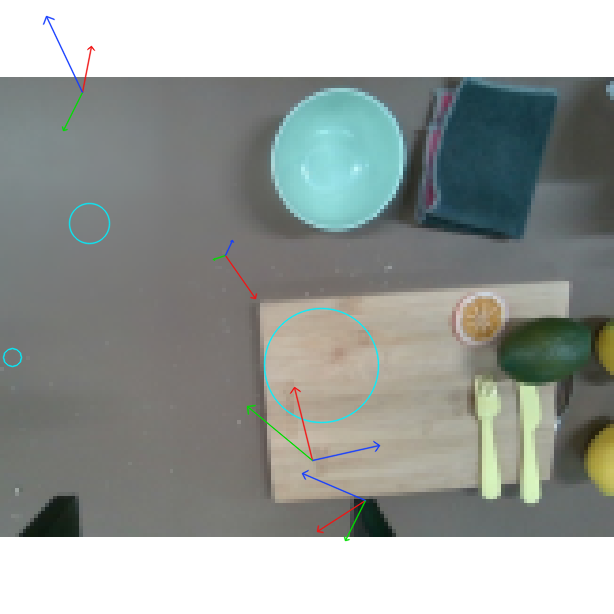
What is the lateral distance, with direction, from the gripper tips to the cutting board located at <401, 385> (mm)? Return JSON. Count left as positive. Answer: {"left_mm": -181}
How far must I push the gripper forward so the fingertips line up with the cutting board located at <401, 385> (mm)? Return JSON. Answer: {"estimate_mm": 341}
